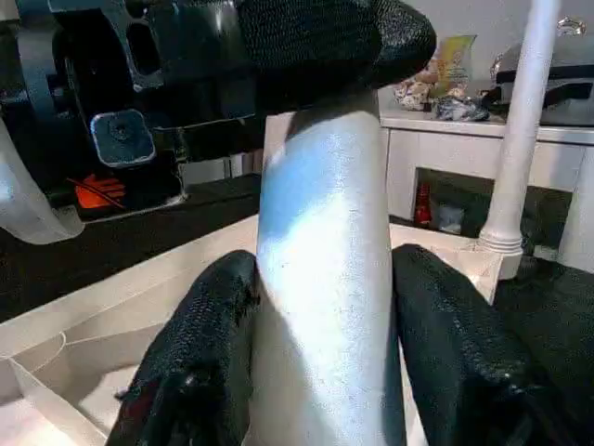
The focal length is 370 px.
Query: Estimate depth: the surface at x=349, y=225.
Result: Looks like 97mm.
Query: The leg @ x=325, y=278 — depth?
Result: It's roughly 92mm from the lens.
